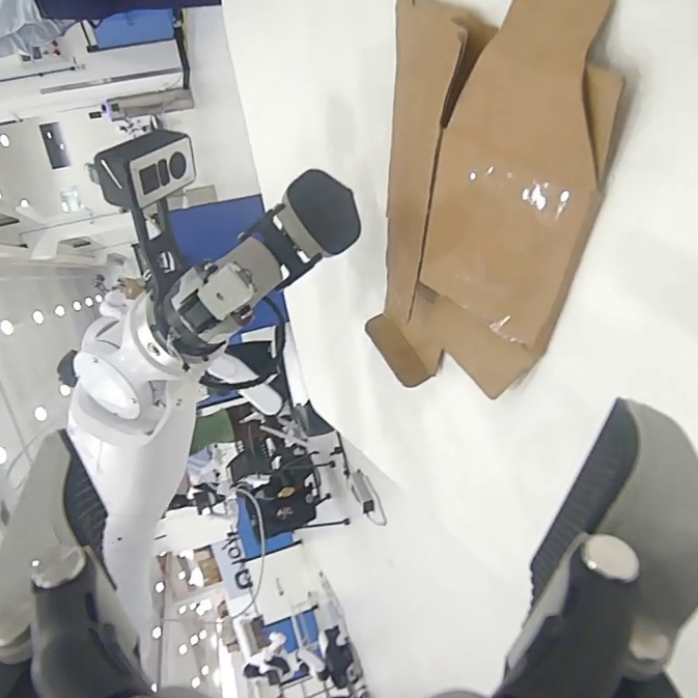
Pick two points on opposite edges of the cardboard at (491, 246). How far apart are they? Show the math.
Actual size ~ 16.6 cm
Edges: (480, 387), (511, 4)
Size in pixels = sqrt((511 - 480)**2 + (387 - 4)**2) = 384 px
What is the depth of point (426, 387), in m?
0.36
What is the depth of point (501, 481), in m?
0.29
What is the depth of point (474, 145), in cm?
20.9
